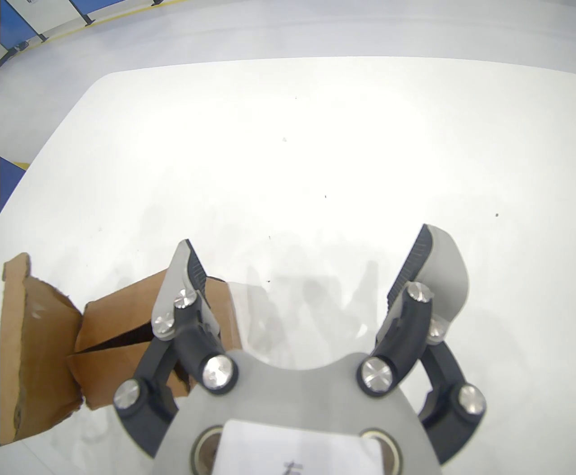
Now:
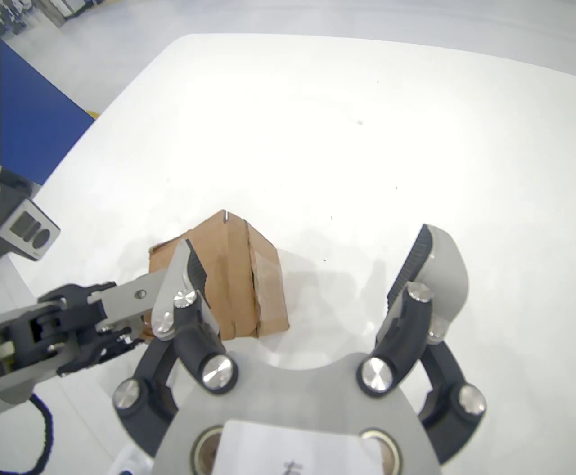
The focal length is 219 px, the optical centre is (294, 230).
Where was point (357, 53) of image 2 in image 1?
[277, 72]
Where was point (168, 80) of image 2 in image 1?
[94, 121]
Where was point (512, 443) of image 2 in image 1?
hidden
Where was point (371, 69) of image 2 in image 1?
[290, 85]
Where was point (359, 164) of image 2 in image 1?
[292, 177]
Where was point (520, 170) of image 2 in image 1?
[434, 157]
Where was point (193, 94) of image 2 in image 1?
[122, 132]
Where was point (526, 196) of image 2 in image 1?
[443, 180]
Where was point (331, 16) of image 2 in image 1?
[260, 34]
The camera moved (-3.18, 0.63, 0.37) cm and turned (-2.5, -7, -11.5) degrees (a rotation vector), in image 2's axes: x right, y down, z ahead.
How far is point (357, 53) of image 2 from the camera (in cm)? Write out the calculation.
Same point in image 1: (277, 72)
Lens distortion: too large to triangulate
Depth ~ 32.8 cm
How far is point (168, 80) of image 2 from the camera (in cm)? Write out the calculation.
Same point in image 1: (94, 121)
Lens distortion: too large to triangulate
Depth ~ 41.6 cm
